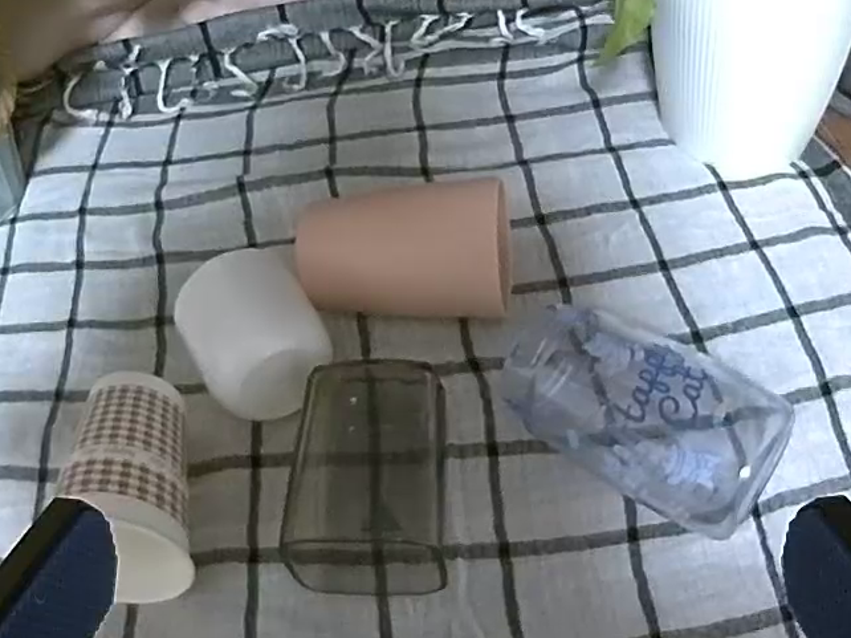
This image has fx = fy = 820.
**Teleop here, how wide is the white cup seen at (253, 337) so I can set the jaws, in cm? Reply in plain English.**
The estimated width of the white cup seen at (253, 337) is 6.3 centimetres.

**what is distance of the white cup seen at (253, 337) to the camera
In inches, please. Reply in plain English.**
The white cup seen at (253, 337) has a depth from the camera of 14.6 inches.

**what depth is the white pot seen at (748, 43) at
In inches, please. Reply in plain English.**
The white pot seen at (748, 43) lies at roughly 16.8 inches from the camera.

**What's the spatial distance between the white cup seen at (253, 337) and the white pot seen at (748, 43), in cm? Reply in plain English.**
Measured in 3D, the distance from the white cup seen at (253, 337) to the white pot seen at (748, 43) is 30.9 centimetres.

